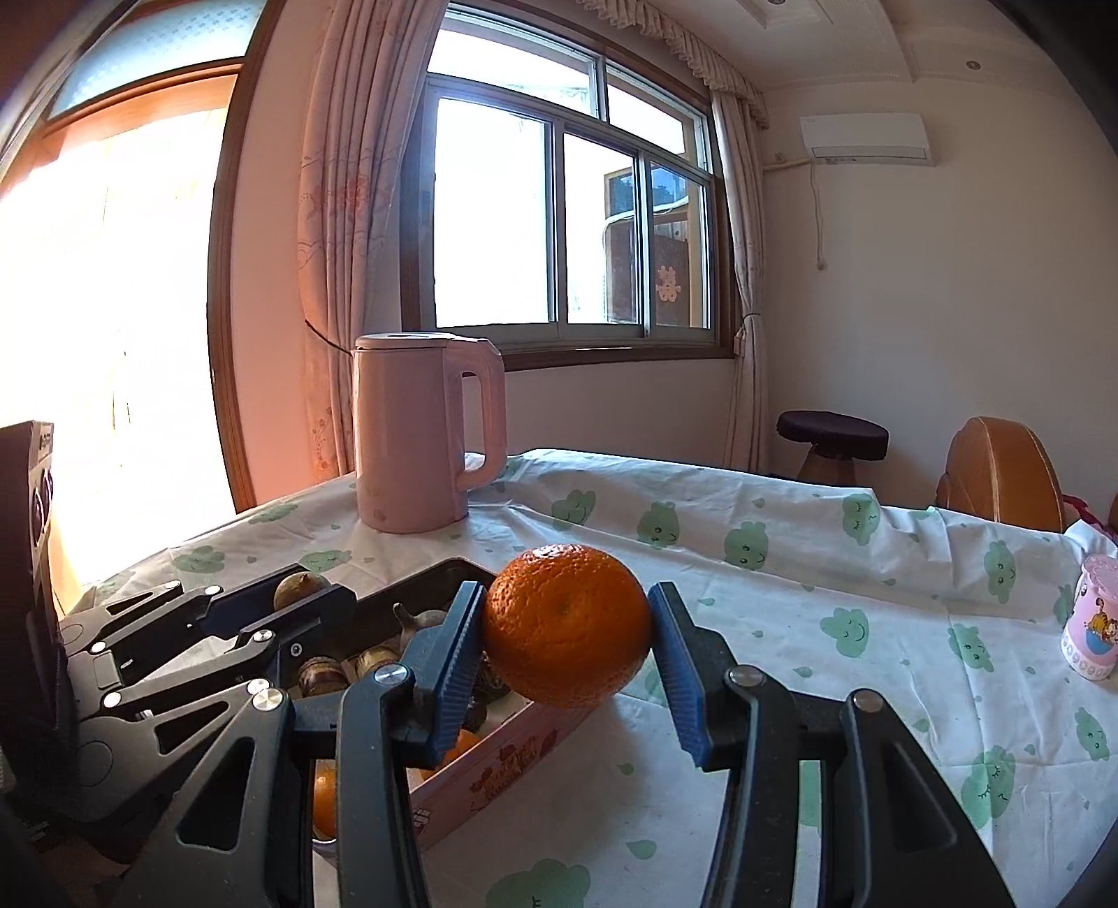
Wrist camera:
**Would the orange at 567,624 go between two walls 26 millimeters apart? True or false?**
false

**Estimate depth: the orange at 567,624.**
9.7 centimeters

